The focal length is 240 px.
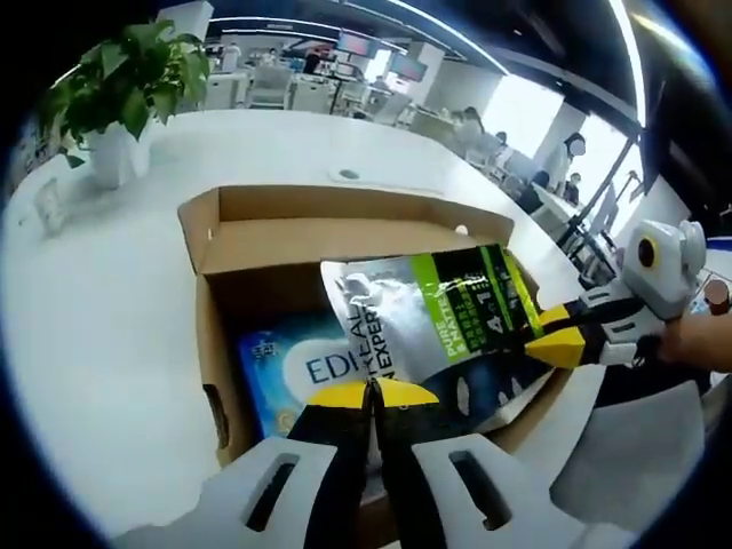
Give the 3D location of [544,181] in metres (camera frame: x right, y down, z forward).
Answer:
(1.906, -1.018, 2.065)

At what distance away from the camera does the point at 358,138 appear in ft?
2.171

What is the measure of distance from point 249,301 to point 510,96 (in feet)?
19.764

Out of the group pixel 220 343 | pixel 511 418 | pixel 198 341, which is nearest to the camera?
pixel 198 341

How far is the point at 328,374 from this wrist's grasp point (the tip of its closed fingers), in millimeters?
47

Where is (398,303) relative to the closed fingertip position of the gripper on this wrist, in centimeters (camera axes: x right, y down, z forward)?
(1.7, -3.2, 1.6)

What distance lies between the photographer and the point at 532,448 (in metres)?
0.173

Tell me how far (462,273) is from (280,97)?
306.5cm

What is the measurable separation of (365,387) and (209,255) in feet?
0.410

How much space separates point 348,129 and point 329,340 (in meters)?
0.758

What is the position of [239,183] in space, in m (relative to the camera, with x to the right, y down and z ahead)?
(-0.216, -0.142, 0.323)

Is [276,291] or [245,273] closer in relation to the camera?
[245,273]

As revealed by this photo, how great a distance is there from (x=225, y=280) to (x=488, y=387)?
0.177m

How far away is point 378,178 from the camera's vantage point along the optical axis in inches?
18.82

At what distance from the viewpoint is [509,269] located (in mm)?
180

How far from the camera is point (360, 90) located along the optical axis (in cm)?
380.0

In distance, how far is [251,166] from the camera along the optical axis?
0.371m

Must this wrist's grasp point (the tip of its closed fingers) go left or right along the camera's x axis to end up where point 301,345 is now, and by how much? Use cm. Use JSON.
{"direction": "left", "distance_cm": 5.0}

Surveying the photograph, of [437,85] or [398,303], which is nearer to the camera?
[398,303]

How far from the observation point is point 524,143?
374.6 centimetres

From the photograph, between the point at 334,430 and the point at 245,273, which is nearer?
the point at 334,430

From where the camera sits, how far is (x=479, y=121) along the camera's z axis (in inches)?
96.00

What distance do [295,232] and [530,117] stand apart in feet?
18.379

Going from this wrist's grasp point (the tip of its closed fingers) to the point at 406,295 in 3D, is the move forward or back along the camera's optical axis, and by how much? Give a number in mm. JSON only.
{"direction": "forward", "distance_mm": 20}

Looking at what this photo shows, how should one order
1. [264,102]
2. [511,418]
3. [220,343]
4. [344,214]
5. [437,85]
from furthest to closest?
1. [437,85]
2. [264,102]
3. [344,214]
4. [511,418]
5. [220,343]

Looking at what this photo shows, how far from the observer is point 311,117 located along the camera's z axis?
73.3 centimetres

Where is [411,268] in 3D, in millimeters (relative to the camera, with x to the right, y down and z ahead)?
(24, -3, 155)
